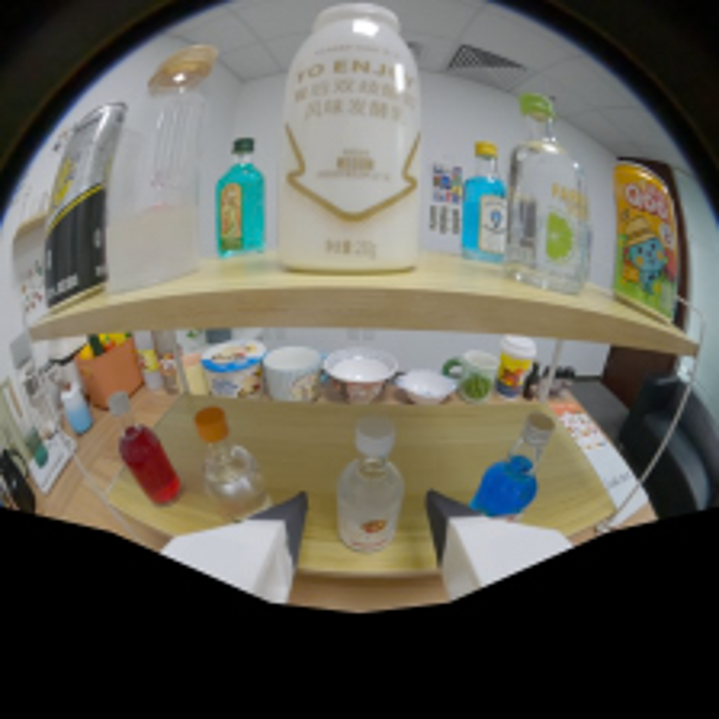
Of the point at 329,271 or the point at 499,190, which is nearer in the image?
the point at 329,271

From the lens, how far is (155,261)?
0.087 metres

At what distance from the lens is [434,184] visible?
1544 millimetres

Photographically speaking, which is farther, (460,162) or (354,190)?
(460,162)

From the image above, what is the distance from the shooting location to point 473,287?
0.073 m

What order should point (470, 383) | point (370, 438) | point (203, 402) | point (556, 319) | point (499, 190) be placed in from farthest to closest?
point (470, 383) → point (203, 402) → point (499, 190) → point (370, 438) → point (556, 319)

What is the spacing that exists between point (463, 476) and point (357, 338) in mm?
1840

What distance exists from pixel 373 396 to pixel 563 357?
2.372 meters

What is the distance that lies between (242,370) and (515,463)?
49.9 cm

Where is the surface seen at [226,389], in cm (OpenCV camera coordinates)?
(-27.3, 5.8, 52.8)

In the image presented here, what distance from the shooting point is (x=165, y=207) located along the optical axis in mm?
80

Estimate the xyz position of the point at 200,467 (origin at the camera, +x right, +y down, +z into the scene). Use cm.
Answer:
(-14.5, 9.6, 21.3)

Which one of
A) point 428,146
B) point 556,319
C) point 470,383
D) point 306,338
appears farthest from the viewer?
point 306,338

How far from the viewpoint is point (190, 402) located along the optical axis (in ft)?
0.997

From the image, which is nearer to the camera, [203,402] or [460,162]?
[203,402]

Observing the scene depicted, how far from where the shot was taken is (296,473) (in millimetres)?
220

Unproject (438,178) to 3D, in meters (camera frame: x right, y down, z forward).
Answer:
(0.522, -1.222, 1.521)

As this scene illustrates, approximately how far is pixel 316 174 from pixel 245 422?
267 millimetres

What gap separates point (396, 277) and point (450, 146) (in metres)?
2.054

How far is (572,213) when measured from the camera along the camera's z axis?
0.070 meters

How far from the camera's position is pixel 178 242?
0.303 ft

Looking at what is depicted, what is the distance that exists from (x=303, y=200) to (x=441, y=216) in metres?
1.902

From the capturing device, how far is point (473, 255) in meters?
0.178
